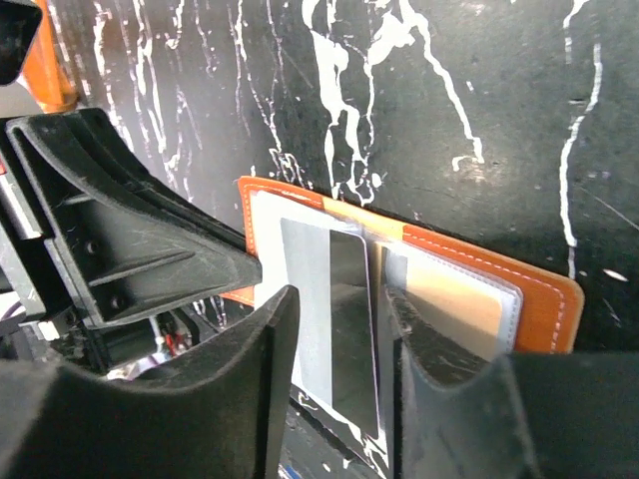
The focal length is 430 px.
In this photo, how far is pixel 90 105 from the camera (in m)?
0.478

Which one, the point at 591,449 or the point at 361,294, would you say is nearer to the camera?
the point at 591,449

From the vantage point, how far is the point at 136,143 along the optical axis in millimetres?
378

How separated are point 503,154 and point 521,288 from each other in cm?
3.6

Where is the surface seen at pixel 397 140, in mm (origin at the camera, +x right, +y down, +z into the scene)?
(25, -32, 136)

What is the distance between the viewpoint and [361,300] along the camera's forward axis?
160mm

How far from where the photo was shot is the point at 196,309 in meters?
0.386

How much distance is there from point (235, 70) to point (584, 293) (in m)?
0.177

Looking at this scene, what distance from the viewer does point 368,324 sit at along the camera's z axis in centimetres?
15.9

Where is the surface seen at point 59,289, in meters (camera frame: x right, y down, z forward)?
(-0.122, 0.024, 0.214)

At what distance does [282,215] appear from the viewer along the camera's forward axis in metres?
0.189

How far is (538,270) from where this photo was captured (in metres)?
0.107

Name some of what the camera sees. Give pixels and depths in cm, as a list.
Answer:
- holder (534, 289): 10.8 cm

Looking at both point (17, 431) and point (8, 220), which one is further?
point (8, 220)

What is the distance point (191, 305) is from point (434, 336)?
0.343 meters

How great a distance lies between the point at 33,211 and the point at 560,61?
205mm

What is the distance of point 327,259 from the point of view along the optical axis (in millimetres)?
170

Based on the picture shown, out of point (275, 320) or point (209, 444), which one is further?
point (275, 320)
